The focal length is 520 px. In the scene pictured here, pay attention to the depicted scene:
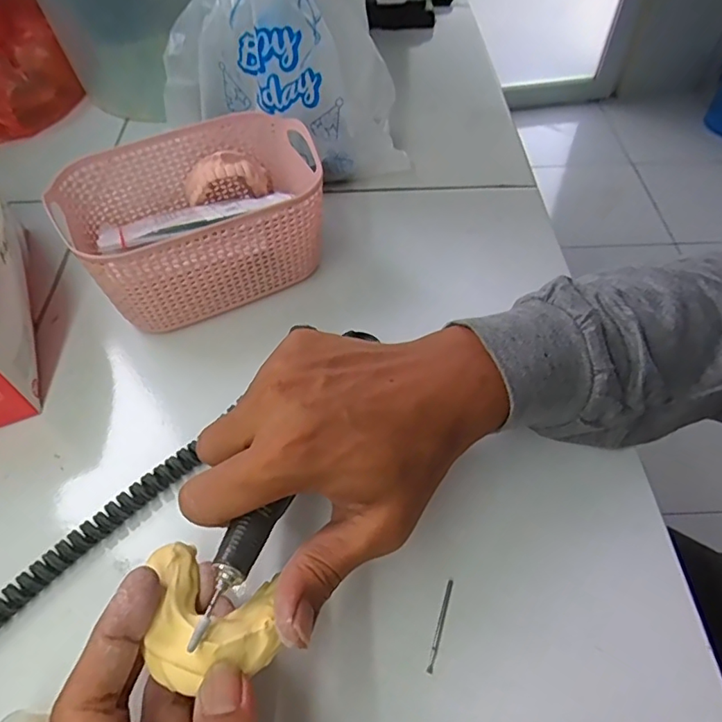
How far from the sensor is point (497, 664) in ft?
0.84

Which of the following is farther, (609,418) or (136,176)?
(136,176)

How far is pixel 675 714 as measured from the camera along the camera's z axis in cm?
24.1

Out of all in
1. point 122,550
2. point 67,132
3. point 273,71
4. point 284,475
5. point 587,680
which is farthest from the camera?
point 67,132

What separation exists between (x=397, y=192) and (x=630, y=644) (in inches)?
14.63

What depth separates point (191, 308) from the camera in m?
0.36

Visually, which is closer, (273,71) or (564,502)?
(564,502)

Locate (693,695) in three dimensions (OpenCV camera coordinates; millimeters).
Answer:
(157, 158, 246)

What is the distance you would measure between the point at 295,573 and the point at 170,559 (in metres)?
0.06

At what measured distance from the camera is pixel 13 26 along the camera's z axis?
0.52m

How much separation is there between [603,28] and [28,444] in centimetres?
229.8

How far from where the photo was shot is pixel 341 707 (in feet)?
0.81

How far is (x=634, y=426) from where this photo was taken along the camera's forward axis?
30.6 cm

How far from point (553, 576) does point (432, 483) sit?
0.328 feet

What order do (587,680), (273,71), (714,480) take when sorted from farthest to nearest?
(714,480) > (273,71) > (587,680)

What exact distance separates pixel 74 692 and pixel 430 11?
76.5 centimetres

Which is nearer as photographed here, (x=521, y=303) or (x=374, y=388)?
(x=374, y=388)

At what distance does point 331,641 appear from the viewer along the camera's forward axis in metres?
0.26

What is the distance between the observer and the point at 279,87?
36.5 cm

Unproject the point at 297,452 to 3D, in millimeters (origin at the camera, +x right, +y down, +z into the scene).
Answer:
(-27, 39, 224)

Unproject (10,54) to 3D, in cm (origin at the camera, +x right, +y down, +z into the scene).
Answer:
(-33.9, -29.6, 50.9)

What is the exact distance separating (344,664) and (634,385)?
21.3 cm

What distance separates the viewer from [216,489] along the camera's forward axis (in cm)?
22.7
